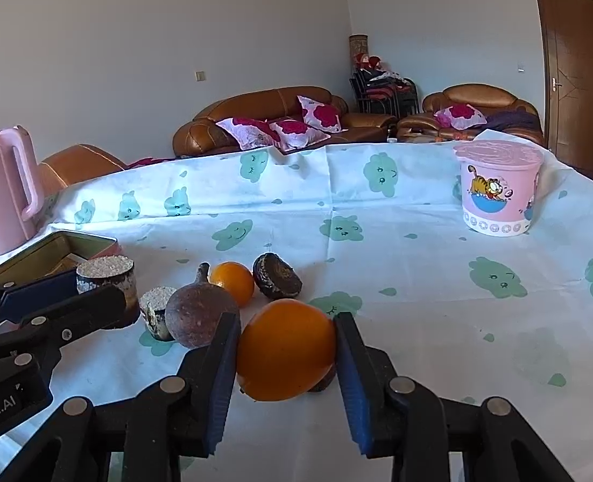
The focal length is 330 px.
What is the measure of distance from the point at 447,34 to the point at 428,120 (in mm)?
1400

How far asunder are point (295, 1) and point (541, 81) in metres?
2.982

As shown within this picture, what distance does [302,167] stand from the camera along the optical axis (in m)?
0.435

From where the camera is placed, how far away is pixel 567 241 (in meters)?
0.246

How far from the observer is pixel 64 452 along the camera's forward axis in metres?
0.047

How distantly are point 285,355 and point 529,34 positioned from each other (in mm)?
4291

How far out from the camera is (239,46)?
274.8cm

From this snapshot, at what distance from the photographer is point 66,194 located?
19.63 inches

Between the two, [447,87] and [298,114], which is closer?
[298,114]

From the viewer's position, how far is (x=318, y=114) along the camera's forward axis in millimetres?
2968

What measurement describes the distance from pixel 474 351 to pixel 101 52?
8.889 feet

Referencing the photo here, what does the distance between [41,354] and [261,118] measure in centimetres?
287.2

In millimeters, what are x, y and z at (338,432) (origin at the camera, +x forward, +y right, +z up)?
(149, 22, -98)

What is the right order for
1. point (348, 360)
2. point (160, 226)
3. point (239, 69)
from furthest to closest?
point (239, 69)
point (160, 226)
point (348, 360)

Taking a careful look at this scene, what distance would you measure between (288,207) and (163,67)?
2.537 metres

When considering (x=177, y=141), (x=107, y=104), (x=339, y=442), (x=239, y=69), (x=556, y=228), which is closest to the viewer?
(x=339, y=442)

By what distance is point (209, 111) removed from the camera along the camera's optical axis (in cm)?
254.4

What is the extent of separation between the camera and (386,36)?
3.631 m

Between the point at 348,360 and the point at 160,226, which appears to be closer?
the point at 348,360

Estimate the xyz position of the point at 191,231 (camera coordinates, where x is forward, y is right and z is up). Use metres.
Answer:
(0.399, -0.130, 0.012)

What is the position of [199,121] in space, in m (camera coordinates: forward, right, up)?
(2.447, -0.773, 0.957)

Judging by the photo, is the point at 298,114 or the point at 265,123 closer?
the point at 265,123

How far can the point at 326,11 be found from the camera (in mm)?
3457
